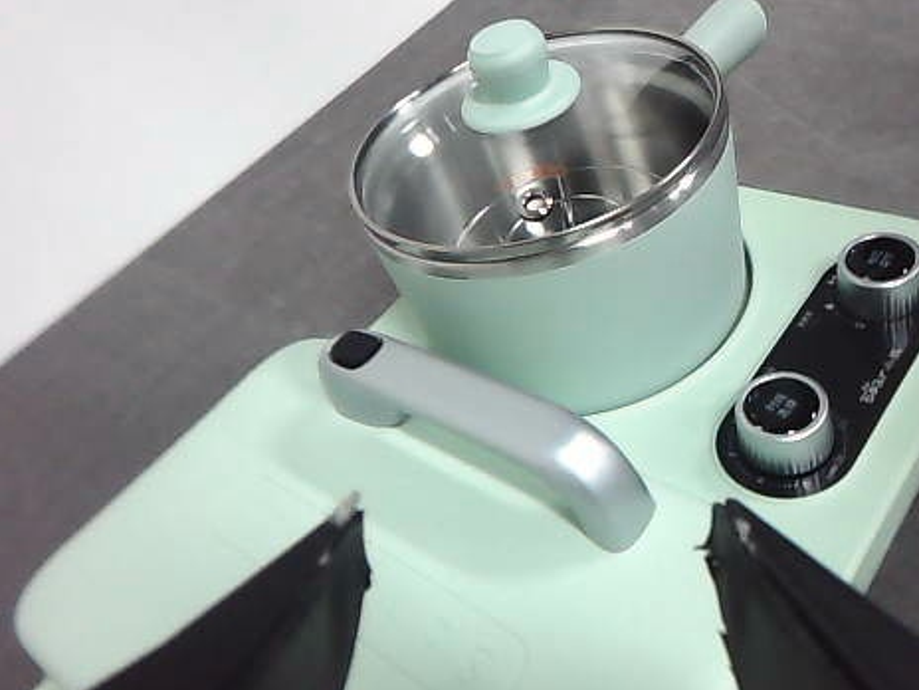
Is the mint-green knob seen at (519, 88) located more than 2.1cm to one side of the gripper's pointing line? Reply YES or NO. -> YES
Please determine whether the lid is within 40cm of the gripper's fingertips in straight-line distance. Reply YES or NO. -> YES
